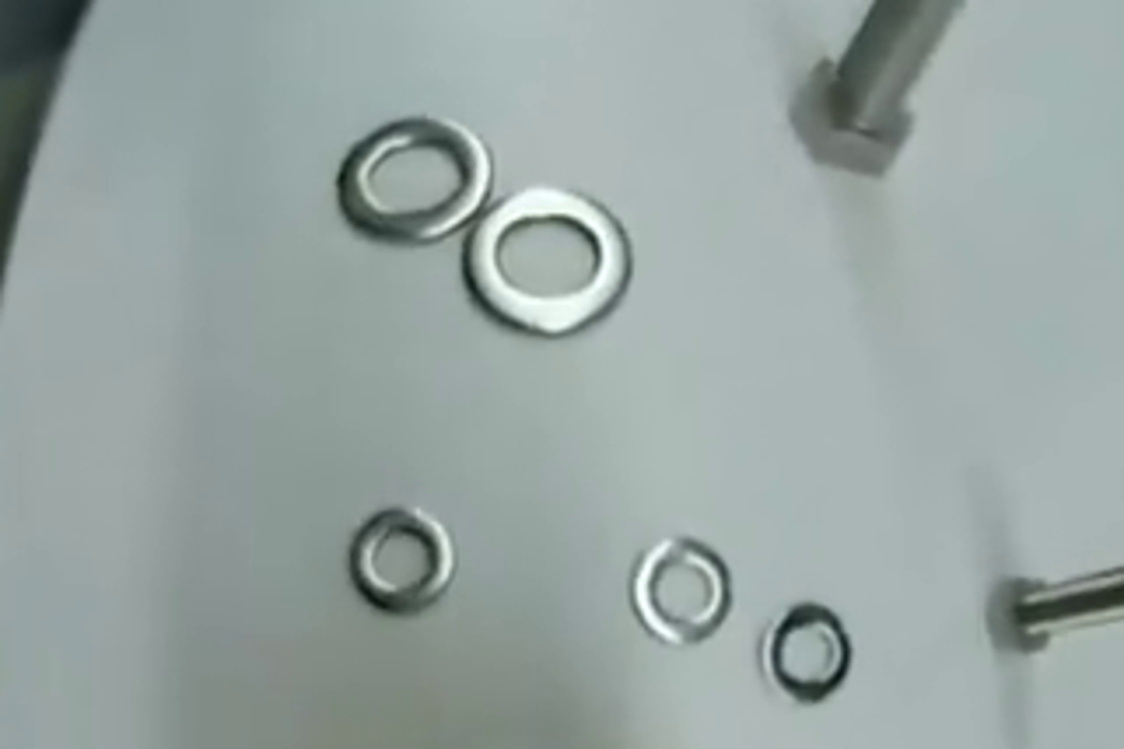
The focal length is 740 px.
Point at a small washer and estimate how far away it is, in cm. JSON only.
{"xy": [551, 316], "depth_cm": 14.7}
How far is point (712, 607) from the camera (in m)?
0.132
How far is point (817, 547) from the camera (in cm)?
13.4
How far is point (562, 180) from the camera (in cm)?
15.7
